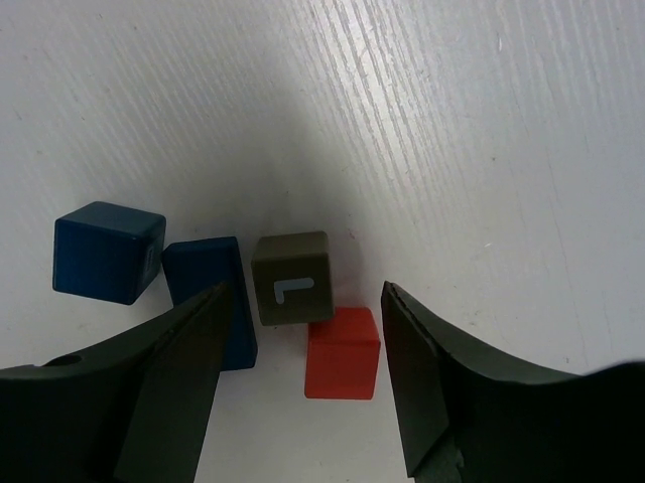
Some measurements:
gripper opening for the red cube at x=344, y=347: 2.9 centimetres
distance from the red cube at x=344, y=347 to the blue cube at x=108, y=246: 9.8 centimetres
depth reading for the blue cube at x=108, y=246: 14.3 centimetres
